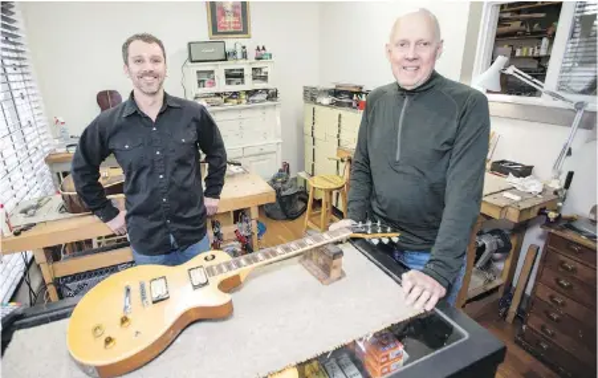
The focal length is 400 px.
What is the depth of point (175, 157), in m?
1.60
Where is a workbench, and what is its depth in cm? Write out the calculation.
Position in the image: (496, 211)
Edge pixels: (462, 307), (504, 179)
Apparent span = sqrt((504 - 462)**2 + (307 - 179)**2) = 135 px
Real span ~ 66.5 cm
Depth = focal length * real span / apparent span = 400 * 66.5 / 135 = 197.0 cm
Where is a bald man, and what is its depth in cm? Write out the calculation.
Position in the image: (422, 161)
Edge pixels: (414, 12), (427, 309)
Apparent span = sqrt((427 - 414)**2 + (309 - 12)**2) = 297 px
Real span ~ 95.2 cm
Depth = focal length * real span / apparent span = 400 * 95.2 / 297 = 128.2 cm
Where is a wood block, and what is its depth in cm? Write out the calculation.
Position in the image: (324, 263)
Edge pixels: (304, 253), (344, 273)
Apparent span = sqrt((344 - 304)**2 + (273 - 253)**2) = 45 px
Real span ~ 12.6 cm
Depth = focal length * real span / apparent span = 400 * 12.6 / 45 = 112.0 cm
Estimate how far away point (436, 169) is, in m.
1.27
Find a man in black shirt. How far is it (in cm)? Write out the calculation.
Position in the image: (154, 162)
Edge pixels: (135, 35), (167, 263)
Apparent span = sqrt((167 - 135)**2 + (263 - 35)**2) = 230 px
Real span ~ 92.8 cm
Depth = focal length * real span / apparent span = 400 * 92.8 / 230 = 161.4 cm
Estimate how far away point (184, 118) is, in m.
1.65
